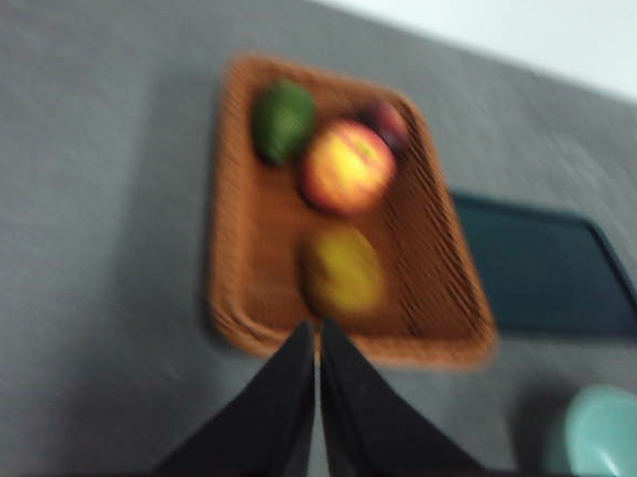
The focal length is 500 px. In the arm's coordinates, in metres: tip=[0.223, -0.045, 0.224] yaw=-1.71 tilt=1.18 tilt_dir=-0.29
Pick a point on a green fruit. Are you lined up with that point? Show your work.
Green fruit: at (282, 120)
Spot straight below the gripper: below the picture
Error right in the picture ~ 0.013 m
Error up in the picture ~ 0.279 m
Picture right, in the arm's axes = (cos(yaw), sin(yaw)) = (cos(-1.71), sin(-1.71)) = (-0.139, -0.990)
Picture up, in the arm's axes = (-sin(yaw), cos(yaw)) = (0.990, -0.139)
Move = error right * picture right + error up * picture up = 0.013 * (-0.139, -0.990) + 0.279 * (0.990, -0.139) = (0.274, -0.052) m
Target = tip + move = (0.223, -0.045) + (0.274, -0.052) = (0.497, -0.097) m
Distance to move = sqrt(0.274**2 + (-0.052)**2) = 0.279 m
Lined up (within 0.02 m)? 0.279 >= 0.02, so no
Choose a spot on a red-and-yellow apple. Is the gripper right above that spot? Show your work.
Red-and-yellow apple: at (345, 165)
Spot straight below the gripper: below the picture
Error right in the picture ~ 0.063 m
Error up in the picture ~ 0.232 m
Picture right, in the arm's axes = (cos(yaw), sin(yaw)) = (cos(-1.71), sin(-1.71)) = (-0.139, -0.990)
Picture up, in the arm's axes = (-sin(yaw), cos(yaw)) = (0.990, -0.139)
Move = error right * picture right + error up * picture up = 0.063 * (-0.139, -0.990) + 0.232 * (0.990, -0.139) = (0.221, -0.095) m
Target = tip + move = (0.223, -0.045) + (0.221, -0.095) = (0.444, -0.140) m
Distance to move = sqrt(0.221**2 + (-0.095)**2) = 0.241 m
Lined up (within 0.02 m)? 0.241 >= 0.02, so no
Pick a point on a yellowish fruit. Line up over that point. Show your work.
Yellowish fruit: at (343, 269)
Spot straight below the gripper: below the picture
Error right in the picture ~ 0.067 m
Error up in the picture ~ 0.149 m
Picture right, in the arm's axes = (cos(yaw), sin(yaw)) = (cos(-1.71), sin(-1.71)) = (-0.139, -0.990)
Picture up, in the arm's axes = (-sin(yaw), cos(yaw)) = (0.990, -0.139)
Move = error right * picture right + error up * picture up = 0.067 * (-0.139, -0.990) + 0.149 * (0.990, -0.139) = (0.138, -0.087) m
Target = tip + move = (0.223, -0.045) + (0.138, -0.087) = (0.361, -0.132) m
Distance to move = sqrt(0.138**2 + (-0.087)**2) = 0.163 m
Already lined up (within 0.02 m)? 0.163 >= 0.02, so no
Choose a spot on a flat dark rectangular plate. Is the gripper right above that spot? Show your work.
Flat dark rectangular plate: at (545, 274)
Spot straight below the gripper: below the picture
Error right in the picture ~ 0.307 m
Error up in the picture ~ 0.247 m
Picture right, in the arm's axes = (cos(yaw), sin(yaw)) = (cos(-1.71), sin(-1.71)) = (-0.139, -0.990)
Picture up, in the arm's axes = (-sin(yaw), cos(yaw)) = (0.990, -0.139)
Move = error right * picture right + error up * picture up = 0.307 * (-0.139, -0.990) + 0.247 * (0.990, -0.139) = (0.202, -0.338) m
Target = tip + move = (0.223, -0.045) + (0.202, -0.338) = (0.425, -0.383) m
Distance to move = sqrt(0.202**2 + (-0.338)**2) = 0.394 m
Lined up (within 0.02 m)? 0.394 >= 0.02, so no
